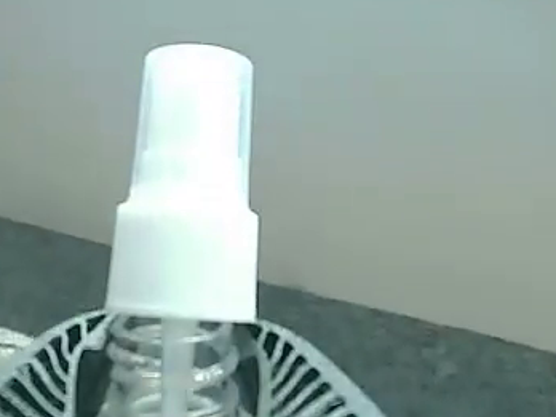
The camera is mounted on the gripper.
camera to the surface at <79, 83> distance pls
Answer: 42.2 centimeters.
How far is the surface at <317, 43> from where the picture was taken?
Answer: 35.5 centimeters.
please estimate depth for the surface at <85, 136>
Answer: 44.3 centimeters.
how far the surface at <317, 43> from the surface at <85, 136>
Answer: 17.0 centimeters.
Figure out whether the surface at <262, 253> or the surface at <363, 13> is nearer the camera.
Answer: The surface at <363, 13>.
Is it the case that the surface at <409, 111> is closer to the camera than the surface at <136, 342>? (Y/N)
Answer: N.
